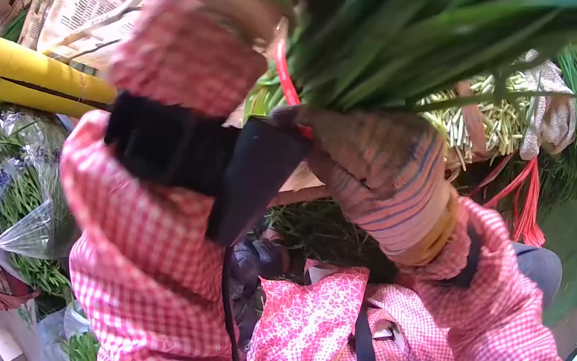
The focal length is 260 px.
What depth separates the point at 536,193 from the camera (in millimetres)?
363

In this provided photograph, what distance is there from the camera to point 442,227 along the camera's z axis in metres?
0.135

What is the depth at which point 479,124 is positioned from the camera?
295 mm

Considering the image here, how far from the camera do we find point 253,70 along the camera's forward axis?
10.8 cm

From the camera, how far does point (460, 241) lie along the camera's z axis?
142mm

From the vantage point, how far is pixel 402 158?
10.9cm

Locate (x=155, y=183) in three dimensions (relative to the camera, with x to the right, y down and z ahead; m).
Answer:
(-0.060, 0.002, 0.104)

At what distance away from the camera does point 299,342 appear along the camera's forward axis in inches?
12.16

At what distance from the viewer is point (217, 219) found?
12.6 centimetres

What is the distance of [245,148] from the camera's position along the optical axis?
4.67 inches
